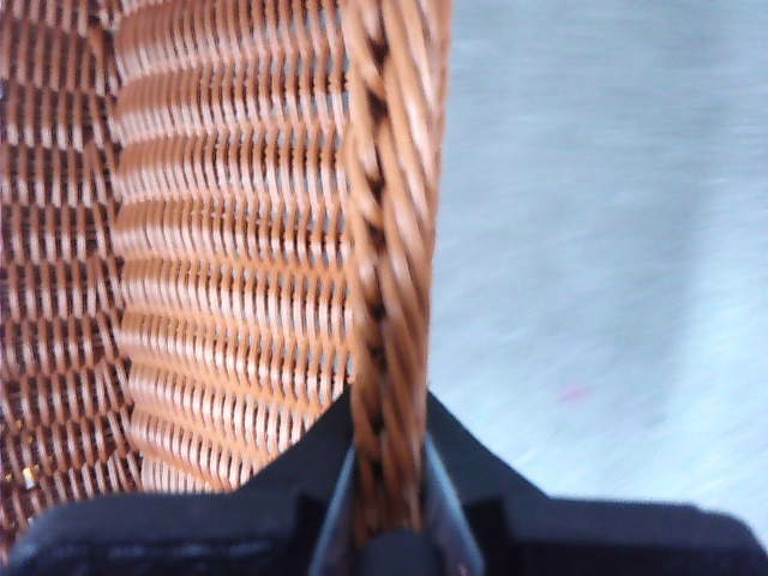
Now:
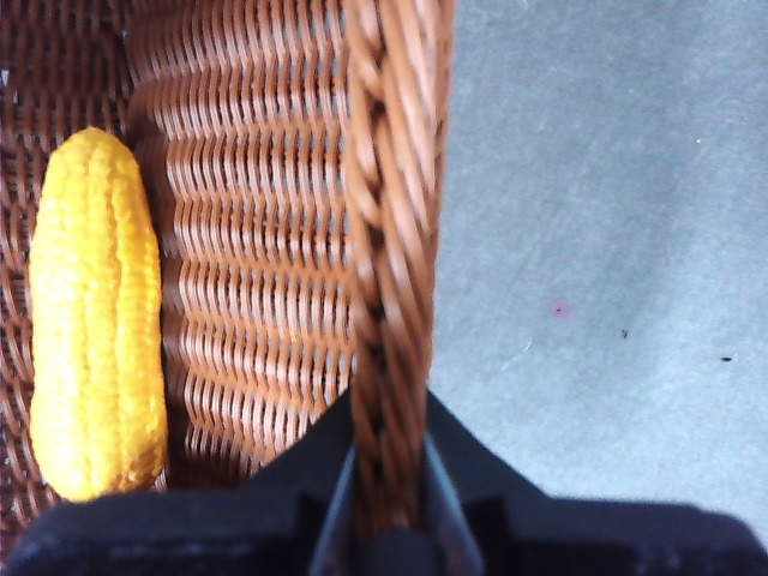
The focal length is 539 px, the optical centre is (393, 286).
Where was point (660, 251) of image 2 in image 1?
[684, 320]
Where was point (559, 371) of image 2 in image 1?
[578, 469]
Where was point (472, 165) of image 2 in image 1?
[446, 238]
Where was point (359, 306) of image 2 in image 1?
moved
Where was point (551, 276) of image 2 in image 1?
[554, 359]
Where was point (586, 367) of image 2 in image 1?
[609, 464]
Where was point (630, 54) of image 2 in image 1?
[616, 86]
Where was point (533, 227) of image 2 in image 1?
[525, 303]
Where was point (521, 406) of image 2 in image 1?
hidden
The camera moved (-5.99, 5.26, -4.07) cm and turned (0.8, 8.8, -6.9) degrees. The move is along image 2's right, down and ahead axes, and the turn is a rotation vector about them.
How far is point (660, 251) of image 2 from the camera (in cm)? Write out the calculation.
Match in image 1: (684, 320)
Lens distortion: small
Corrected for the turn = (684, 320) rotated by (-0.8, -8.8, 6.9) degrees = (579, 353)
Disparity in y = 353 − 251 = 102 px
Pixels from centre = 353 − 286 = 67 px
Depth = (focal length × move down − pixels from centre × move ahead) ÷ disparity = (539 × 5.26 − 67 × (-4.07)) ÷ 102 = (2835.14 − (-272.69)) ÷ 102 = 3107.83 ÷ 102 = 30.5 cm
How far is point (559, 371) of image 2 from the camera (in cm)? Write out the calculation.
Match in image 1: (578, 469)
Lens distortion: small
Corrected for the turn = (578, 469) rotated by (-0.8, -8.8, 6.9) degrees = (468, 486)
Disparity in y = 486 − 371 = 115 px
Pixels from centre = 486 − 286 = 200 px
Depth = (focal length × move down − pixels from centre × move ahead) ÷ disparity = (539 × 5.26 − 200 × (-4.07)) ÷ 115 = (2835.14 − (-814)) ÷ 115 = 3649.14 ÷ 115 = 31.7 cm
